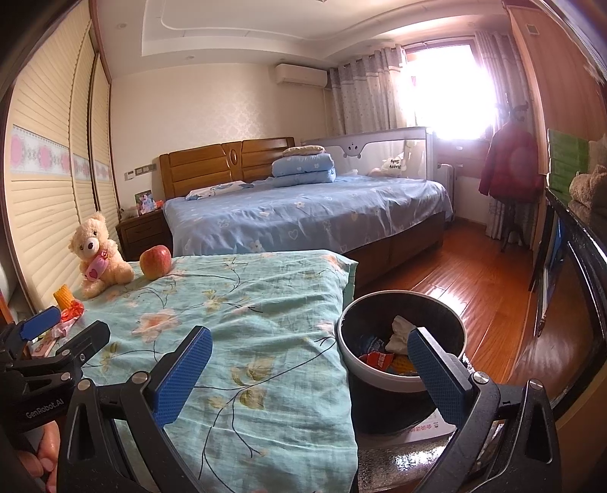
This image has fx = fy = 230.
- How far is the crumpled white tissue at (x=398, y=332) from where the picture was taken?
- 1.3 feet
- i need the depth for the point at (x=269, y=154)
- 9.1 feet
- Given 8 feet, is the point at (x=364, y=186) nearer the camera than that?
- yep
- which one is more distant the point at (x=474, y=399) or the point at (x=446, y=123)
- the point at (x=446, y=123)
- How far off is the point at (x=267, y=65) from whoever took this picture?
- 7.8 feet
